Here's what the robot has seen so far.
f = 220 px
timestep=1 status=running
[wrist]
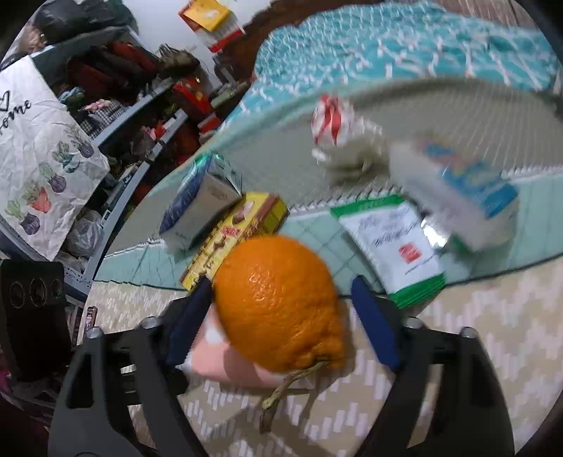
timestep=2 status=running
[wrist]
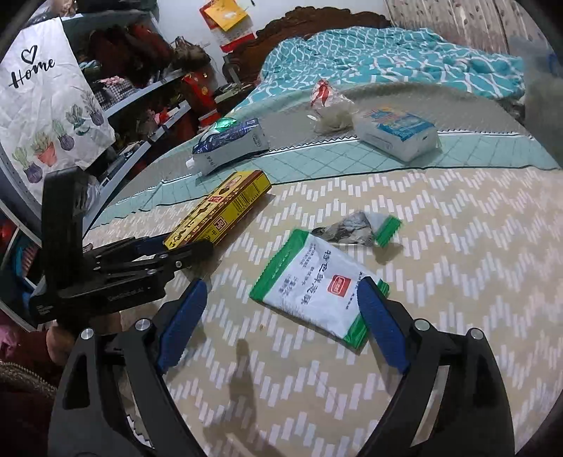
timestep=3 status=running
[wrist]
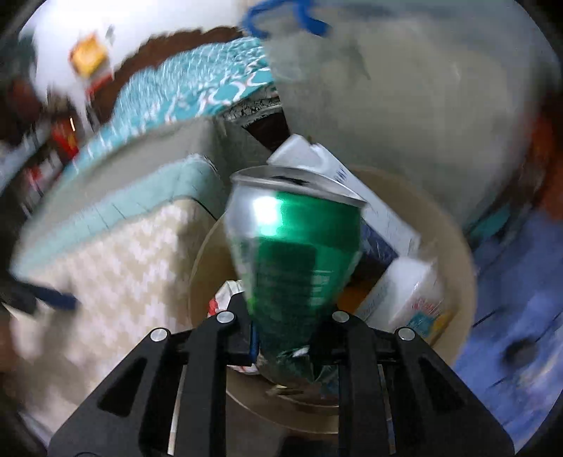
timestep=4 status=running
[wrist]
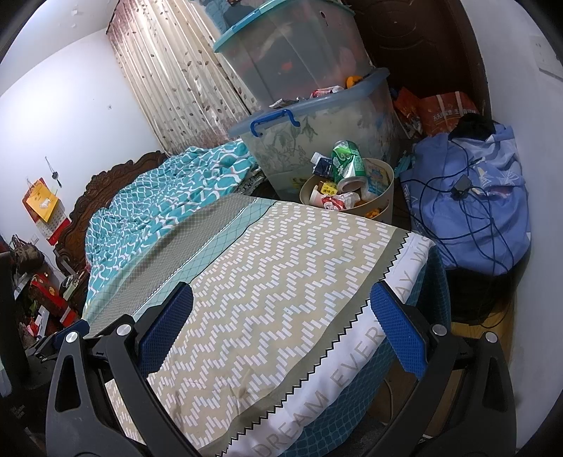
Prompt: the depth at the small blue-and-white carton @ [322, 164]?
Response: 47.7 centimeters

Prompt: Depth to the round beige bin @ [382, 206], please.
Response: 38.6 centimeters

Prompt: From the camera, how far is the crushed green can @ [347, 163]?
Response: 39.8 centimeters

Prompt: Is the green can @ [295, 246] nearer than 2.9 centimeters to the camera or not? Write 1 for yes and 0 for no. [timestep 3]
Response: 0

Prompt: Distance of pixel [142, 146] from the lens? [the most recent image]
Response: 204.7 centimeters

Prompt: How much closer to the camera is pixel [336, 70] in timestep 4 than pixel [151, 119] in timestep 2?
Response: 84.8 centimeters

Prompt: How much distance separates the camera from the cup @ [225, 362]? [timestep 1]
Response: 10.2 centimeters

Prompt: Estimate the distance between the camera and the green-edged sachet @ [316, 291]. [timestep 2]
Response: 13.6 centimeters

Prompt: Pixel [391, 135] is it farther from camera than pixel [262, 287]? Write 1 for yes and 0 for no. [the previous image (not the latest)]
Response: 1

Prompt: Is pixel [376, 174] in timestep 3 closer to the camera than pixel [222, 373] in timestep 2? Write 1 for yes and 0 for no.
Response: 0

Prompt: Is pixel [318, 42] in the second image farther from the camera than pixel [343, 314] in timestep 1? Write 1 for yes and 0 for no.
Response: 1

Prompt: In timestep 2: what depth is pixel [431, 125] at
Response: 17.4 centimeters

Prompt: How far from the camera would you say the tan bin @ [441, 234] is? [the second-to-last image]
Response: 14.0 centimeters

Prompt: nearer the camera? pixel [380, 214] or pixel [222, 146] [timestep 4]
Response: Pixel [380, 214]

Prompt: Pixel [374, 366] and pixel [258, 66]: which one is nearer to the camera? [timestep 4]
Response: Pixel [374, 366]

